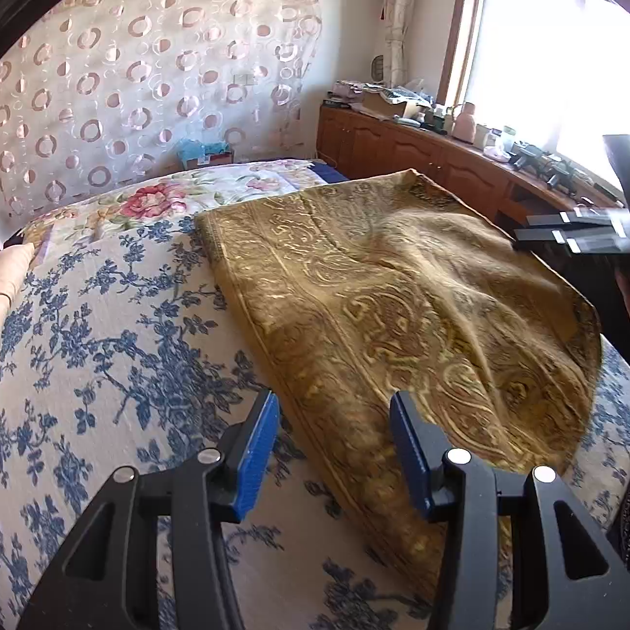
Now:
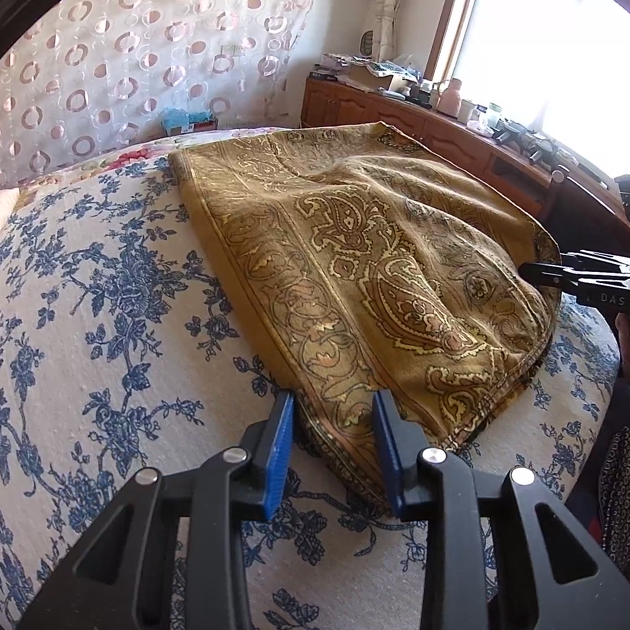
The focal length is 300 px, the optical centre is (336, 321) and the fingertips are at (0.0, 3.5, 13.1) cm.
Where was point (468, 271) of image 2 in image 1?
[507, 375]
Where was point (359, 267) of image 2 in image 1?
[418, 376]
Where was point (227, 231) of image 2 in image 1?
[271, 344]
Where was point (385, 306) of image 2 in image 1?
[449, 421]
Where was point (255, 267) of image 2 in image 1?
[307, 395]
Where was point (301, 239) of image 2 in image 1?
[353, 353]
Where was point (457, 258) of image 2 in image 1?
[498, 359]
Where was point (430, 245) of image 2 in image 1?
[479, 343]
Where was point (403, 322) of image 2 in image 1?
[469, 437]
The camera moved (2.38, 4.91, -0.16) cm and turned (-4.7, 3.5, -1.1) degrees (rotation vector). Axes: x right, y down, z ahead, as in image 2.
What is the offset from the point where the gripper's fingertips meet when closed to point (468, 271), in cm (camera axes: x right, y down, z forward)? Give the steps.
Same point in image 1: (507, 375)
Lens distortion: too large to triangulate
Depth ~ 17.5 cm
Right of the camera ~ 8.4 cm
Down from the camera ~ -3.2 cm
From the fingertips = (right, down, depth) - fingertips = (8.4, -3.2, 17.5) - (0.0, 3.5, 13.1) = (8.4, -6.7, 4.4) cm
Between the fingers? no
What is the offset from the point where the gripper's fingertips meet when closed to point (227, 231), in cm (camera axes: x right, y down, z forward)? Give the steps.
Same point in image 1: (271, 344)
Lens distortion: too large to triangulate
Depth ~ 15.9 cm
Right of the camera ~ -6.2 cm
Down from the camera ~ -5.2 cm
From the fingertips = (right, down, depth) - fingertips = (-6.2, -5.2, 15.9) - (0.0, 3.5, 13.1) = (-6.2, -8.7, 2.8) cm
Between the fingers? no
